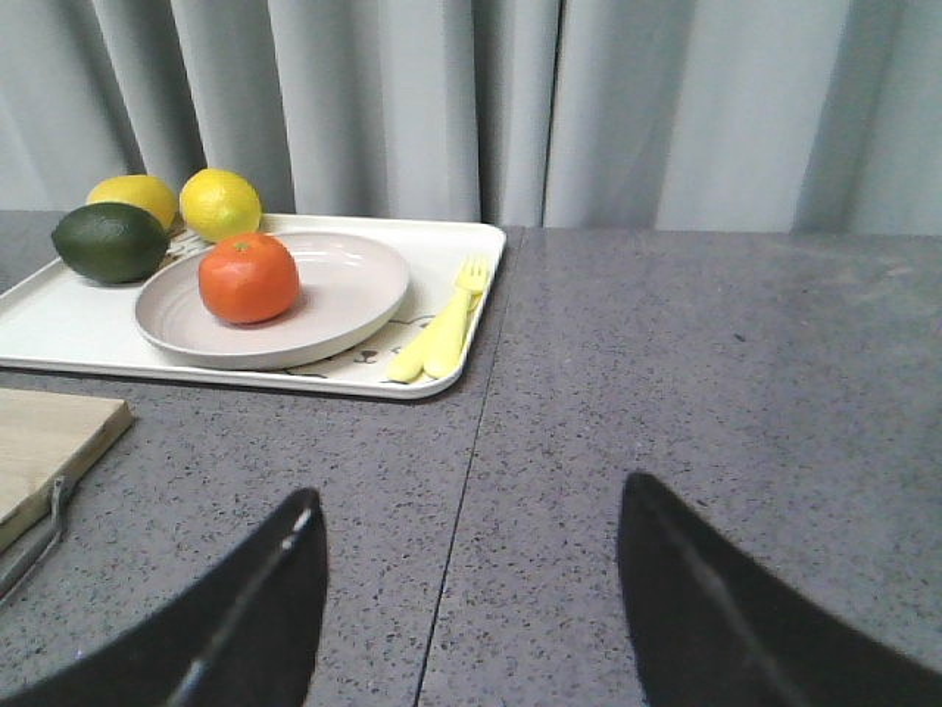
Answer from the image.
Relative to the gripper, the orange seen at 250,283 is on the left.
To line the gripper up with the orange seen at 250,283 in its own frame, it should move 155 millimetres to the left and 71 millimetres down.
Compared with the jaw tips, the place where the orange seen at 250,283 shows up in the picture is higher.
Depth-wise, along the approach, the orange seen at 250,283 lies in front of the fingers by 386 millimetres.
